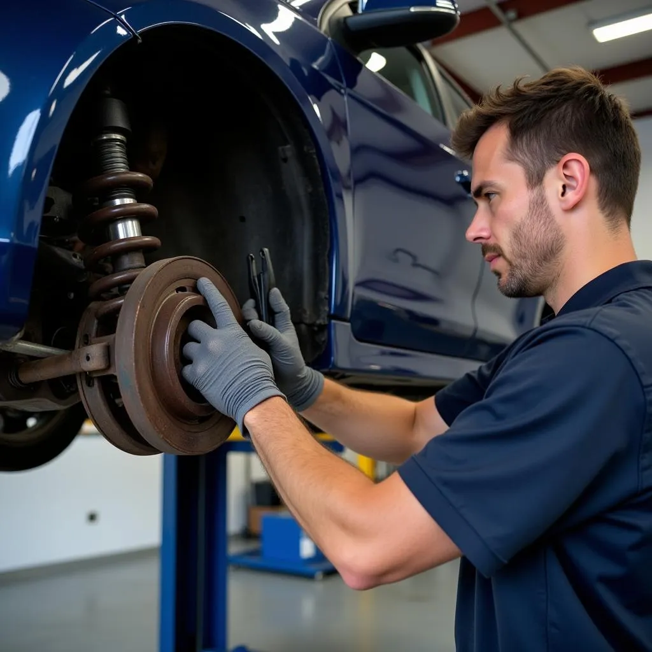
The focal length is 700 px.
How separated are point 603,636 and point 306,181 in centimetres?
83

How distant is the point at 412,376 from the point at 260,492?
436 centimetres

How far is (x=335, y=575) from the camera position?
171 inches

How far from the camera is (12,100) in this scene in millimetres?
743

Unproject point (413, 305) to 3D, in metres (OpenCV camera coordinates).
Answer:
(0.18, -0.04, 1.46)

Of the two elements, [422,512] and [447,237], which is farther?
[447,237]

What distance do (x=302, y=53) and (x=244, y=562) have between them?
3.70 m

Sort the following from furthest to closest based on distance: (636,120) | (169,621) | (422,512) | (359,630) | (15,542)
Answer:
(636,120) → (15,542) → (359,630) → (169,621) → (422,512)

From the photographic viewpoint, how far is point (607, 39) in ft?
17.0

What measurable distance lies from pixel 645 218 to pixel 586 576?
18.7 ft

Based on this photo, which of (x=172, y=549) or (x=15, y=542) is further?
(x=15, y=542)

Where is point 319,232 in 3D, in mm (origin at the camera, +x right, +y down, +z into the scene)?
(-12, -166, 1236)

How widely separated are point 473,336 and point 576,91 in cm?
79

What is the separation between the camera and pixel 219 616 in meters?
2.20

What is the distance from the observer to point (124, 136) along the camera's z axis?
3.24 feet

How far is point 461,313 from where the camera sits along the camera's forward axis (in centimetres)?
167

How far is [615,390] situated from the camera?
0.77 m

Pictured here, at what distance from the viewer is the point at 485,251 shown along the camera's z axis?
110 cm

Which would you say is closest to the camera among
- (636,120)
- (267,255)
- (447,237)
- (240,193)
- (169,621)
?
(267,255)

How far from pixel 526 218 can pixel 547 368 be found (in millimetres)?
305

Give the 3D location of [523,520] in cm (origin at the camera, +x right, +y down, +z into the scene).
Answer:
(21, 21, 75)

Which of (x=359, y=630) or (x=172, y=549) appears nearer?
(x=172, y=549)

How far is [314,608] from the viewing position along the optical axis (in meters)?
3.47
